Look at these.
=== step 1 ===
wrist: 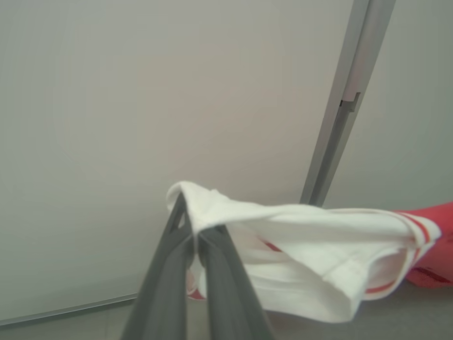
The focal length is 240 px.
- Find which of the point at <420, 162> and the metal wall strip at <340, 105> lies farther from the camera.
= point at <420, 162>
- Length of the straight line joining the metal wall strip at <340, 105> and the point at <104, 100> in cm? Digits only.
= 36.1
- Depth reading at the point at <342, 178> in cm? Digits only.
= 52.6
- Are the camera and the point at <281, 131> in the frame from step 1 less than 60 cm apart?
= yep
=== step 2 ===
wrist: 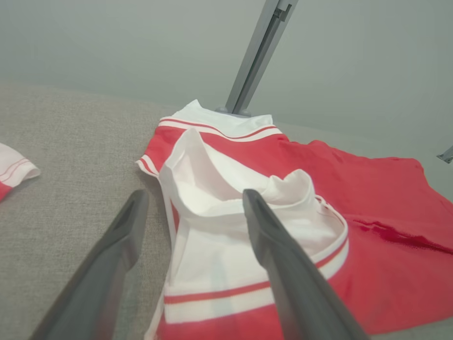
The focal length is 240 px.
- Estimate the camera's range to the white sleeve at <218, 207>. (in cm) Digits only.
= 14.1
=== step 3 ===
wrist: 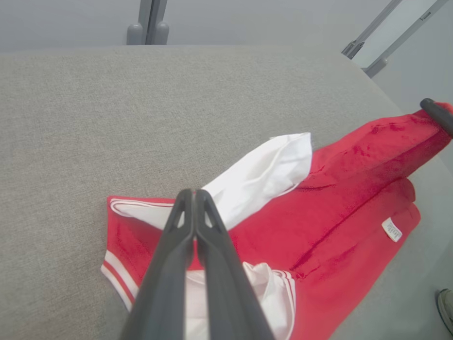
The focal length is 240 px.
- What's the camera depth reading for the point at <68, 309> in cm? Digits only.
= 16.2
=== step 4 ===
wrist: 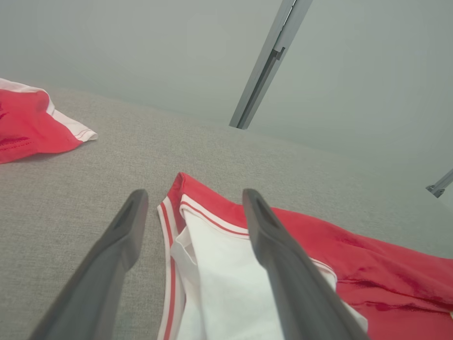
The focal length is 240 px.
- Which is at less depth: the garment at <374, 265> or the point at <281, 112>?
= garment at <374, 265>
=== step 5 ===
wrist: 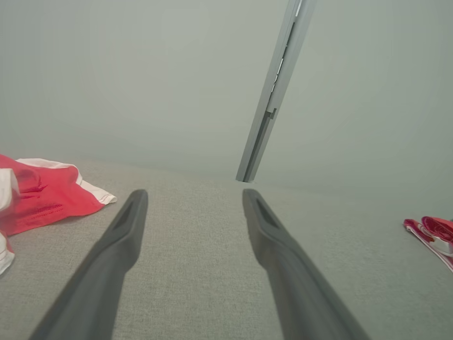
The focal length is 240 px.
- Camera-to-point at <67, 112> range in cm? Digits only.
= 65.9
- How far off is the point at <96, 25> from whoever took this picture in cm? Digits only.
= 57.7
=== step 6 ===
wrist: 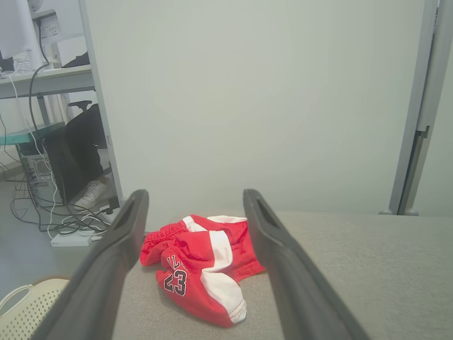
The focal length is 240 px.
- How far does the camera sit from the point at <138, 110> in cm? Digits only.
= 82.9
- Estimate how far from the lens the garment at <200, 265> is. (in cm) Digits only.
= 34.0
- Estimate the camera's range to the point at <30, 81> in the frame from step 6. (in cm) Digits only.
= 84.6
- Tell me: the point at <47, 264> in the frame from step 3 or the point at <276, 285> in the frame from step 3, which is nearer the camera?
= point at <47, 264> in the frame from step 3
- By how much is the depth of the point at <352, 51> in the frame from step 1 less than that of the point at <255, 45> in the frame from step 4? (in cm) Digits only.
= 29.0
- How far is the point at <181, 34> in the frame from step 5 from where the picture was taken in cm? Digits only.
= 62.6
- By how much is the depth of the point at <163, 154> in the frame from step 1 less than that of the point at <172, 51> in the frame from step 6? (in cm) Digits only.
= 38.6
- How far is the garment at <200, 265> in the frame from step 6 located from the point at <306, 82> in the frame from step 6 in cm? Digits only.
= 60.2
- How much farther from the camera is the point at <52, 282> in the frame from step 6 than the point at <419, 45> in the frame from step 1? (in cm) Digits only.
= 29.9
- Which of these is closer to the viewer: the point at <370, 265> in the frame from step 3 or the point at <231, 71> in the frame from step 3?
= point at <370, 265> in the frame from step 3
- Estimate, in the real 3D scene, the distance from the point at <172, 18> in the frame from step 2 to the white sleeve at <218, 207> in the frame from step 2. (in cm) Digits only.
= 48.6
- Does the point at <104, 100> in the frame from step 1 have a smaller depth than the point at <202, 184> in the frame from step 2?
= nope
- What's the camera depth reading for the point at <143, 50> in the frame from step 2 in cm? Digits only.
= 50.3
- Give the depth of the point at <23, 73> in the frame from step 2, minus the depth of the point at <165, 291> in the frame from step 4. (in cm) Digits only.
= 27.9
